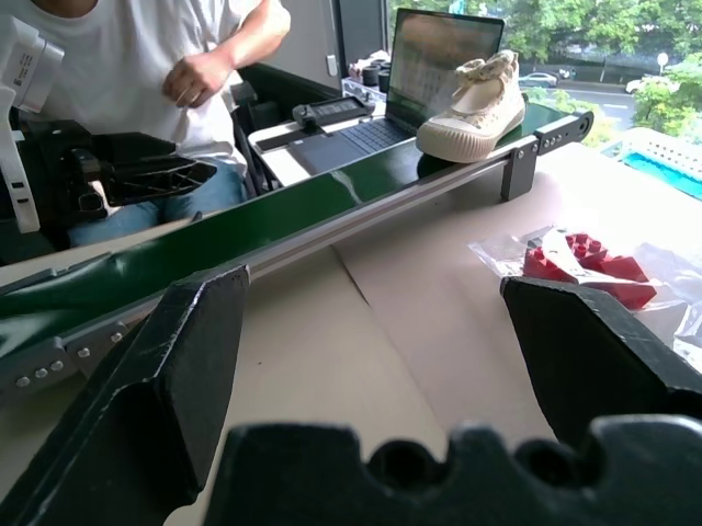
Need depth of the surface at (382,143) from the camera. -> 85.0 cm
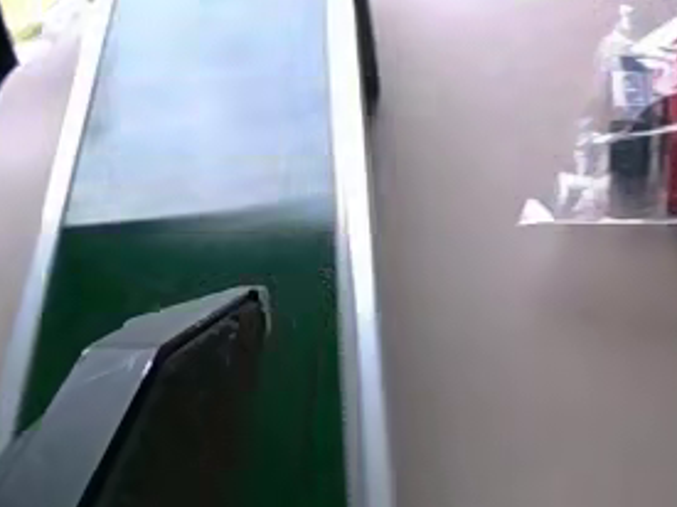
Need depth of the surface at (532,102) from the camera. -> 41.3 cm
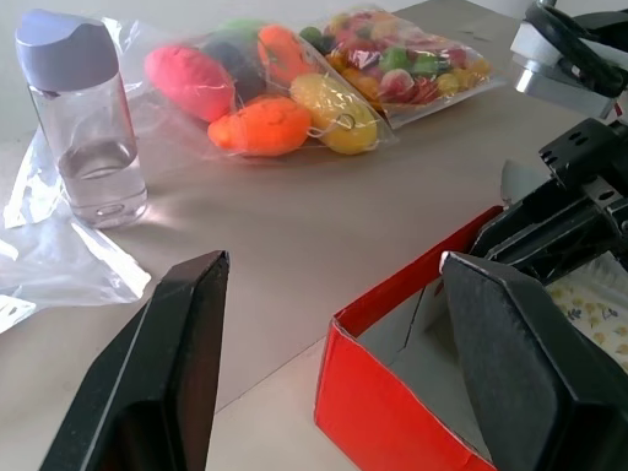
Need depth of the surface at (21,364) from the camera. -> 26.6 cm
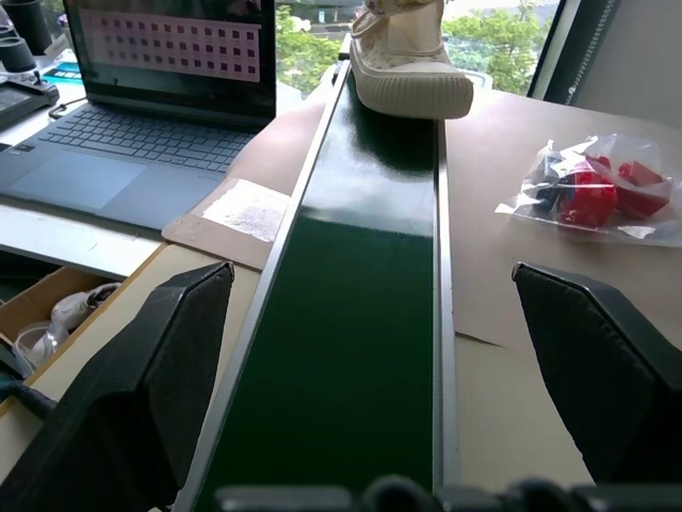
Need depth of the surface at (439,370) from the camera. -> 17.5 cm
